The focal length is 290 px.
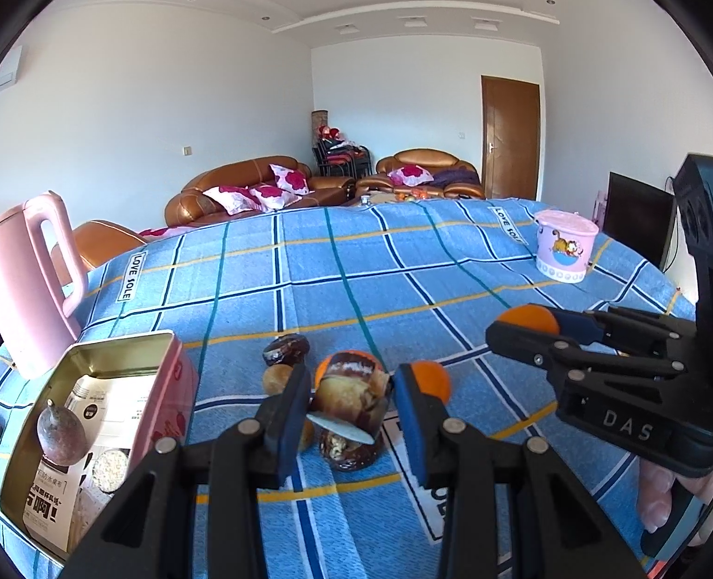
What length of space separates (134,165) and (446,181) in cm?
331.1

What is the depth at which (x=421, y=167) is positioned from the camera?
3296 millimetres

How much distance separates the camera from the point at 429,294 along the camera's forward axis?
0.308 metres

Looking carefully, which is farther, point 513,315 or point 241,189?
point 241,189

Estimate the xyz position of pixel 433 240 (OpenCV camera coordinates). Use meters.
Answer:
(0.113, -0.072, 0.402)

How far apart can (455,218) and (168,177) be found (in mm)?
2609

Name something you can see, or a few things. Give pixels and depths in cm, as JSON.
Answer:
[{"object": "wrapped fruit", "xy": [351, 396], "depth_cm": 10.6}, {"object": "open tin", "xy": [127, 354], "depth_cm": 19.2}]

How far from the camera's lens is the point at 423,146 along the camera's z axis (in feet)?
12.209

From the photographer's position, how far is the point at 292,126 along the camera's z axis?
3516 millimetres

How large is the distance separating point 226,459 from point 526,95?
15.455ft

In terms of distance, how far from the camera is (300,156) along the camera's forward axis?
378.8cm

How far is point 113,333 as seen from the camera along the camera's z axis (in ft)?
0.841

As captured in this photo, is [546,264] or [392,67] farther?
[392,67]

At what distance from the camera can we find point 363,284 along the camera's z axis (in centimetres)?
32.8

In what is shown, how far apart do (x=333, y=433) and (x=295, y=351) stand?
8.0 cm

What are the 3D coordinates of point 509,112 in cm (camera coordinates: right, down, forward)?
(221.6, -258.7, 307.4)

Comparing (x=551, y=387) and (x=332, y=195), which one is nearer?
(x=551, y=387)

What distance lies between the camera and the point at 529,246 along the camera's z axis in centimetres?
41.4
